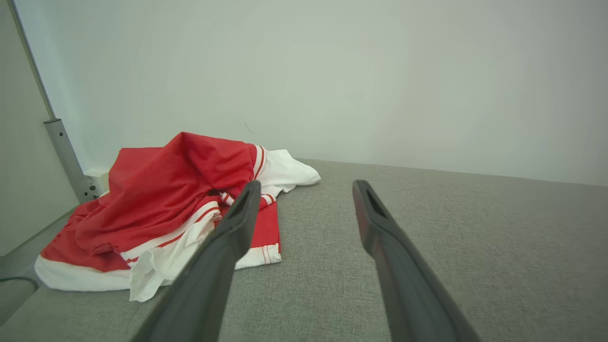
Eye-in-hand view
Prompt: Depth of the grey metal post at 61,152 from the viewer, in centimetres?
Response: 67.1 cm

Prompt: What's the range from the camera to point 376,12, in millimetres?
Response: 514 mm

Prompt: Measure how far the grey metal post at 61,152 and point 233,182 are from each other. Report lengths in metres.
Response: 0.729 m

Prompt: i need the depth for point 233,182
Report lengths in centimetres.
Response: 31.4 cm

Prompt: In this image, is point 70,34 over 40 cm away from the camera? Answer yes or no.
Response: yes

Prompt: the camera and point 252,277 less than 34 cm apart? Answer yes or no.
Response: yes

